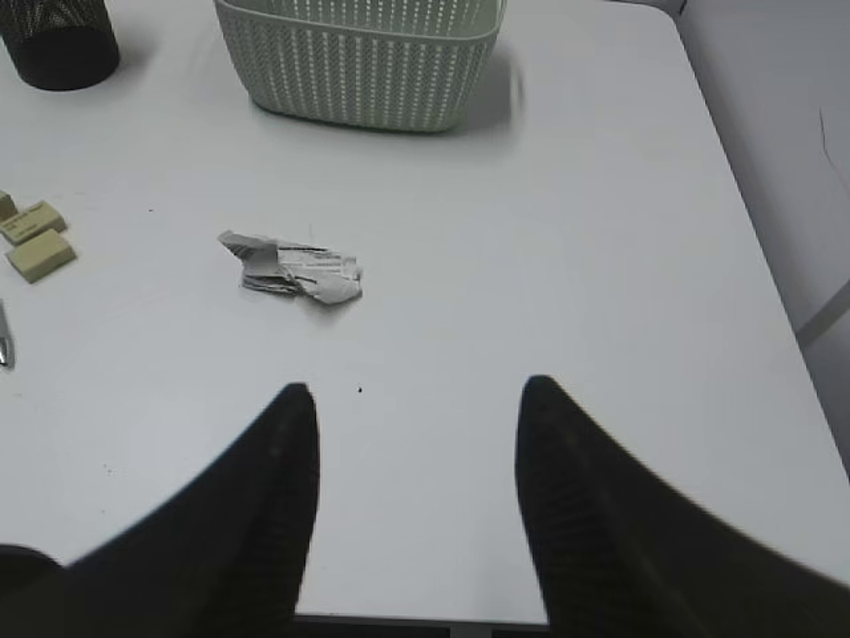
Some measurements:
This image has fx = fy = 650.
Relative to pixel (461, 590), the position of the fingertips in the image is higher.
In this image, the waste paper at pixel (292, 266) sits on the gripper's left.
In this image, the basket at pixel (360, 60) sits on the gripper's left.
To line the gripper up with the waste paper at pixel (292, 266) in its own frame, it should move 7 centimetres left and 8 centimetres down.
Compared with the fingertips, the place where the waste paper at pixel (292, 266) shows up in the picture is higher.
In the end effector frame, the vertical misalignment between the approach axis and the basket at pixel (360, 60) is 3 centimetres up.
